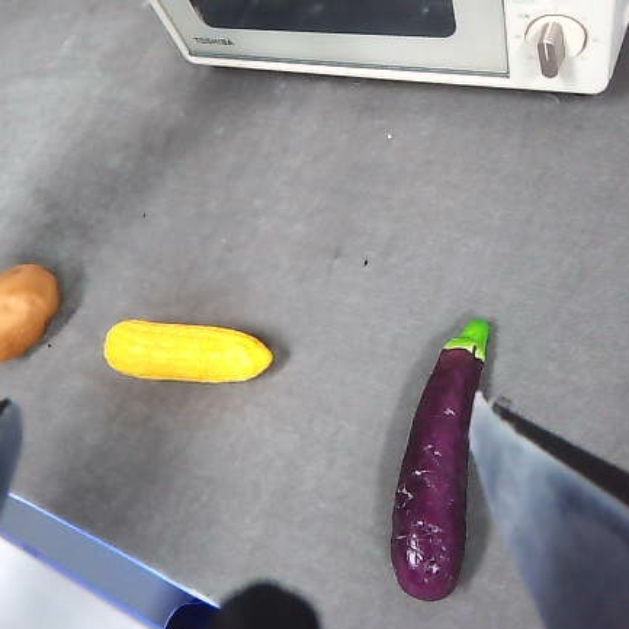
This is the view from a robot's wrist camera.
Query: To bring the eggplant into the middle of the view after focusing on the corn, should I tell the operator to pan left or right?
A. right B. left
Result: A
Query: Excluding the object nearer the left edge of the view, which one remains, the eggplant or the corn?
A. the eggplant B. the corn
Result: A
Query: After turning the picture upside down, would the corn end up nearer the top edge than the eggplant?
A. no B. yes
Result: A
